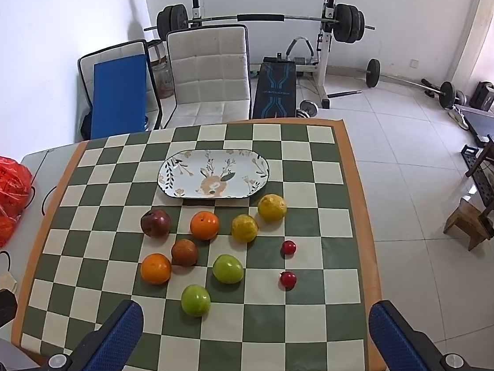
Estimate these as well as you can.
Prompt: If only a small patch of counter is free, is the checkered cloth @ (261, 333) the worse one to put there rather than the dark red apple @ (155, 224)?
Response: Yes

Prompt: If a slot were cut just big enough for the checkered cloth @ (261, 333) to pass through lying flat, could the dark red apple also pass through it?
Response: Yes

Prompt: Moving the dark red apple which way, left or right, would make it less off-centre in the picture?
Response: Right

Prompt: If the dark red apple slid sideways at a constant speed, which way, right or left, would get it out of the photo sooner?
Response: Left

